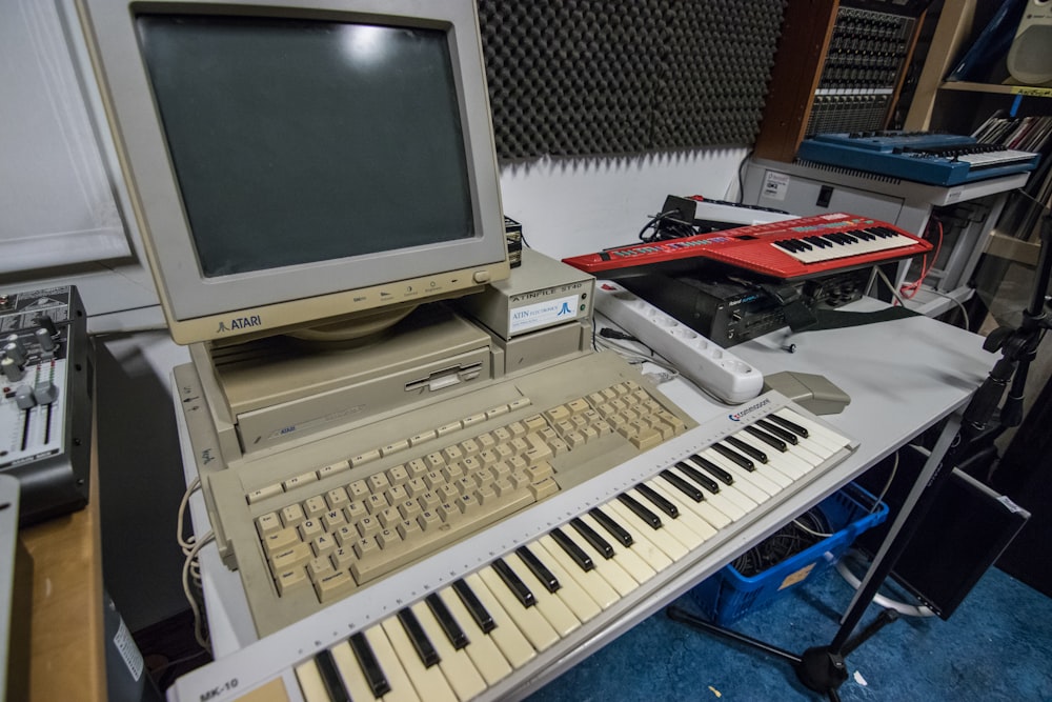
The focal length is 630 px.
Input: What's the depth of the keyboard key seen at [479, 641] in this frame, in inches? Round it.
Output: About 19 in.
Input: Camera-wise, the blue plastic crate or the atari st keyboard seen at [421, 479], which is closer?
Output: The atari st keyboard.
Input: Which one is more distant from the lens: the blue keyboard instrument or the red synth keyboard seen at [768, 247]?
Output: The blue keyboard instrument.
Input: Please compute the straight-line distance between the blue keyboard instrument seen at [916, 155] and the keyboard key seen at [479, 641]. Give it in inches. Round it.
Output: About 42 in.
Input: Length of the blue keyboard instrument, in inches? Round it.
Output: About 16 in.
